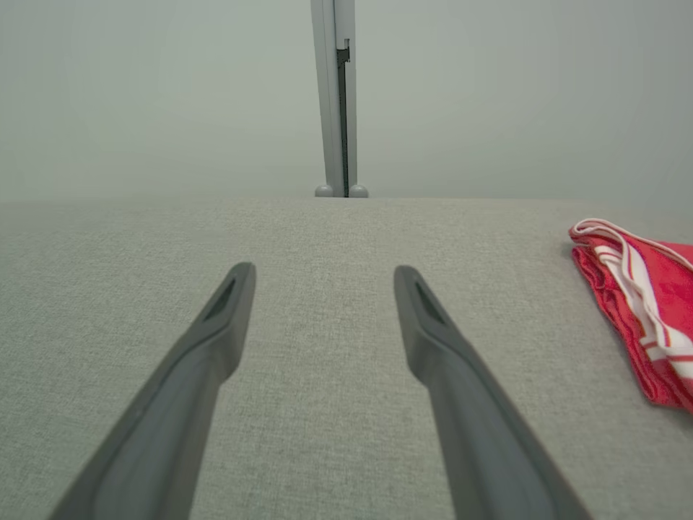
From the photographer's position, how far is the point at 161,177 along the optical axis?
29.37 inches

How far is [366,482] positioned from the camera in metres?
0.17

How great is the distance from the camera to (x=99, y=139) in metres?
0.71

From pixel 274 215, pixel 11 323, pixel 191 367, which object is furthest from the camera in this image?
pixel 274 215

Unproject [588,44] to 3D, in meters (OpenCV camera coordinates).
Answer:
(0.357, -0.318, 0.514)

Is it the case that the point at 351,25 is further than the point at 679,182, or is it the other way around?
the point at 679,182

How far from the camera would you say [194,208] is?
16.56 inches

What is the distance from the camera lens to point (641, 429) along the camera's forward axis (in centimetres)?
18.8

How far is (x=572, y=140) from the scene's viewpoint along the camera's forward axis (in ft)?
1.97

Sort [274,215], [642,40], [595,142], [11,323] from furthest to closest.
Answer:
[595,142] > [642,40] > [274,215] > [11,323]

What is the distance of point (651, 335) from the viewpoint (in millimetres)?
215

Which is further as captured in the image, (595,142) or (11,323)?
(595,142)

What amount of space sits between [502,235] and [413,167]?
0.36 metres

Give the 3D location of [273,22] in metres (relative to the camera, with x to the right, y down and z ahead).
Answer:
(-0.116, -0.381, 0.545)

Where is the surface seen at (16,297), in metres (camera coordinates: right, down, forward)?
(-0.288, 0.033, 0.284)

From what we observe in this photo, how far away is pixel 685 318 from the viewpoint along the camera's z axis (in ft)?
0.76

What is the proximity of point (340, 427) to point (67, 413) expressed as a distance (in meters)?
0.17

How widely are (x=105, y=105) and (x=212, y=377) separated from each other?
0.81 meters

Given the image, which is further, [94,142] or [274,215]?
[94,142]

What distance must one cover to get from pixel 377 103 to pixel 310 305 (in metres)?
0.47

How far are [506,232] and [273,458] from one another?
0.28m

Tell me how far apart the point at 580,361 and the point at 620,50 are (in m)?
0.54

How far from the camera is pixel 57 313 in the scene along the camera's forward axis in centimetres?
26.5
